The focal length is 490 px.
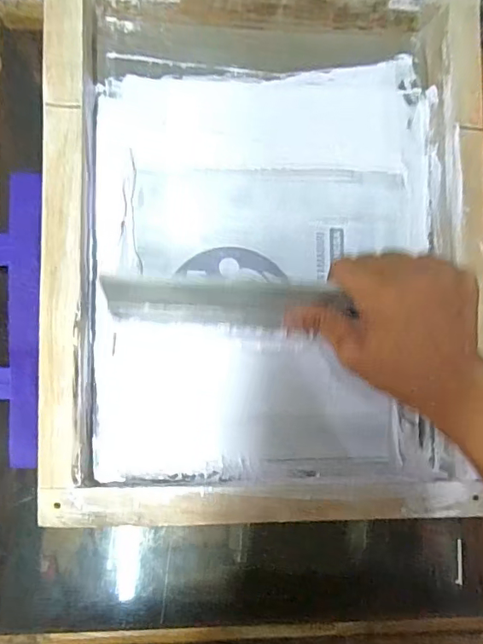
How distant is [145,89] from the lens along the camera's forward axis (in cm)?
47.5

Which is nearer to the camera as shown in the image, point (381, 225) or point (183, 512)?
point (183, 512)

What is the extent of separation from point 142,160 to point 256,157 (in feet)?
0.325

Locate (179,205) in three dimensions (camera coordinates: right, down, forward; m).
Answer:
(-0.054, -0.094, 0.451)

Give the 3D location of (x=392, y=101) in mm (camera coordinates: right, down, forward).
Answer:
(134, -190, 500)

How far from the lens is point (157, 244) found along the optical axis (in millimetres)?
440

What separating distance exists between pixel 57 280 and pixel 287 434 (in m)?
0.221

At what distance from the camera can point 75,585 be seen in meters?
0.471

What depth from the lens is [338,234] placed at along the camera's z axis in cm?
46.2

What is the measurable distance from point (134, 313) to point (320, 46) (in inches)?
12.45

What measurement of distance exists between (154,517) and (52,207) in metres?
0.250

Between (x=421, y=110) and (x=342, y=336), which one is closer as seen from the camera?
(x=342, y=336)

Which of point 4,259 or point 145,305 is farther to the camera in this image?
point 4,259

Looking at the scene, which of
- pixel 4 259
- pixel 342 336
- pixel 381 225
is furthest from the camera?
pixel 381 225

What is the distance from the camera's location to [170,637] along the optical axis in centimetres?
36.0

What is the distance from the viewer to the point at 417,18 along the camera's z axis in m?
0.498

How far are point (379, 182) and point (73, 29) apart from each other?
27.6 cm

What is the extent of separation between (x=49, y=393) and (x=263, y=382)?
6.77 inches

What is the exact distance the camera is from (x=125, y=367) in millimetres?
415

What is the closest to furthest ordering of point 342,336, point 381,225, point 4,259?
point 342,336, point 4,259, point 381,225

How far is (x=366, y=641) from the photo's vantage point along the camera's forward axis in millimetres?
377

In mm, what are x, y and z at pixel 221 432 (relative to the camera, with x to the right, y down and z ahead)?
(-18, 96, 406)

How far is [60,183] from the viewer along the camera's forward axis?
1.327ft
